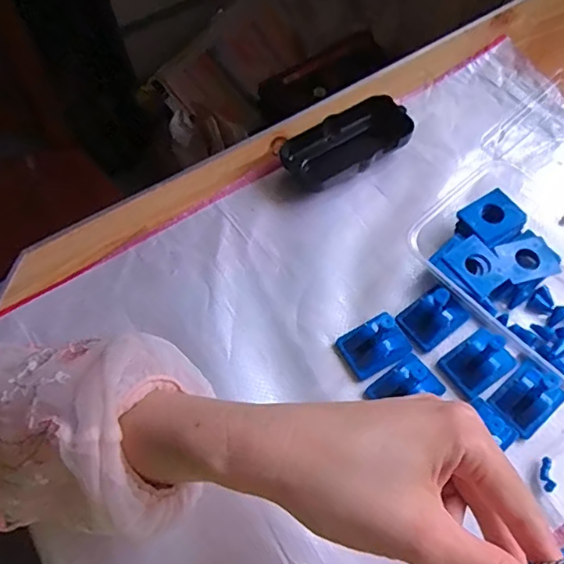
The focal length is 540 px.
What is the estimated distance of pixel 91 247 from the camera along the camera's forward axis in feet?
1.403

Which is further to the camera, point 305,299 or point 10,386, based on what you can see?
point 305,299

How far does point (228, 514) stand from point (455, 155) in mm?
334

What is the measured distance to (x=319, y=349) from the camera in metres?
0.383

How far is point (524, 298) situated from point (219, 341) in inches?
8.73

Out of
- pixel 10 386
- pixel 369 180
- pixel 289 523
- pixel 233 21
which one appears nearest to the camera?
pixel 10 386

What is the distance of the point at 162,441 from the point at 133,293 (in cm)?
19.4

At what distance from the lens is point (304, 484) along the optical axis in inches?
8.28

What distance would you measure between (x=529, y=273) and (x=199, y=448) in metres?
0.284

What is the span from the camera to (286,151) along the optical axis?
1.463 feet

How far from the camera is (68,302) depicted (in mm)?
410

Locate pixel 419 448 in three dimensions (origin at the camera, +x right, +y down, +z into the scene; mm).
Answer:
(55, 66, 217)

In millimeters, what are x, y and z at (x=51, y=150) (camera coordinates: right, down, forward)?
(-408, -233, 965)

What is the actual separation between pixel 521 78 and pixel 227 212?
303 mm

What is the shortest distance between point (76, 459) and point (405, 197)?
0.321 metres

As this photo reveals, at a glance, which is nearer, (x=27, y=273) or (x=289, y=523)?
(x=289, y=523)

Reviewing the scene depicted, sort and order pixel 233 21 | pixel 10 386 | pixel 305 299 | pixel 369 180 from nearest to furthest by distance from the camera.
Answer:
pixel 10 386
pixel 305 299
pixel 369 180
pixel 233 21

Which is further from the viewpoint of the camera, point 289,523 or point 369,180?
point 369,180

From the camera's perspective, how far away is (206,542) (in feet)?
1.043

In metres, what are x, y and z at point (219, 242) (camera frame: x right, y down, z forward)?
(-0.049, -0.031, 0.426)

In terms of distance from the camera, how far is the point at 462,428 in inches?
8.74

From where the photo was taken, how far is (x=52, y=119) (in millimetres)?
942

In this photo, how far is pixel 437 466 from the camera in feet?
0.711
